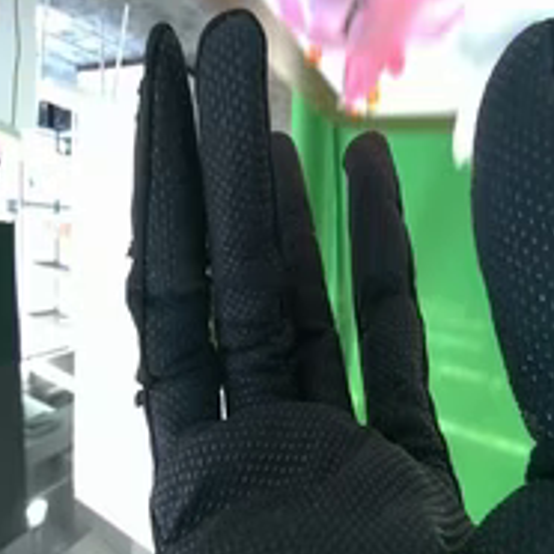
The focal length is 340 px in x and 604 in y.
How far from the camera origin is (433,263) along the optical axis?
1.108 metres

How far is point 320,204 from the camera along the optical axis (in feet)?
4.136

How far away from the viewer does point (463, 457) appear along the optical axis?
115.2cm

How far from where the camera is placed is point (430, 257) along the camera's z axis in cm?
111.0
